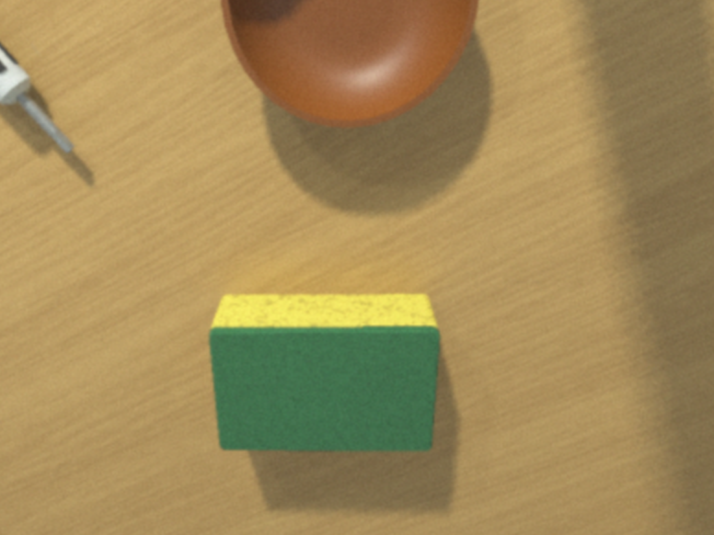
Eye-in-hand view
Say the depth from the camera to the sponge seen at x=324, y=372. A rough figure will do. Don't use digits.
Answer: two hundred ninety-nine millimetres
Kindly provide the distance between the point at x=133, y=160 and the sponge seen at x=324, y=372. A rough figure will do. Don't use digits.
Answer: one hundred thirty-four millimetres
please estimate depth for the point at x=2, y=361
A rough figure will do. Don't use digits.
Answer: three hundred thirty-six millimetres
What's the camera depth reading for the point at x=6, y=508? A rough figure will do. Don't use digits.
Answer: three hundred seventy-seven millimetres
